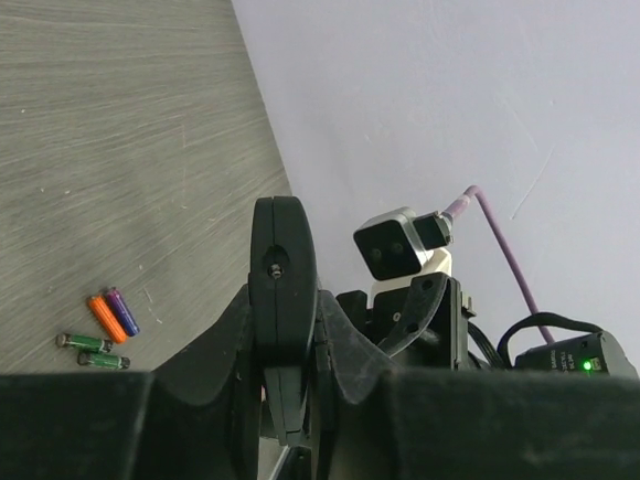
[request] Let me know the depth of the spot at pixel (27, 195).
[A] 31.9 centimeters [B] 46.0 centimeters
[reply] [A] 31.9 centimeters
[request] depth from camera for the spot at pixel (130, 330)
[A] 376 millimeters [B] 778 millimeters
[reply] [A] 376 millimeters
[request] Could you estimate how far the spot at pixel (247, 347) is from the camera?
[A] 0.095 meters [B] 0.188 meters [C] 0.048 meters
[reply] [A] 0.095 meters
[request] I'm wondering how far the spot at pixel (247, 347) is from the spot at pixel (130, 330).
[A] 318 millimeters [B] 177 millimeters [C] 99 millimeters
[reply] [A] 318 millimeters
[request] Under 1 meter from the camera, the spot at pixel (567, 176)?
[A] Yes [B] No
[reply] [A] Yes
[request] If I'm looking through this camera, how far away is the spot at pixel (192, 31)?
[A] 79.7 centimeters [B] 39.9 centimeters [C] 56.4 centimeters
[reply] [C] 56.4 centimeters
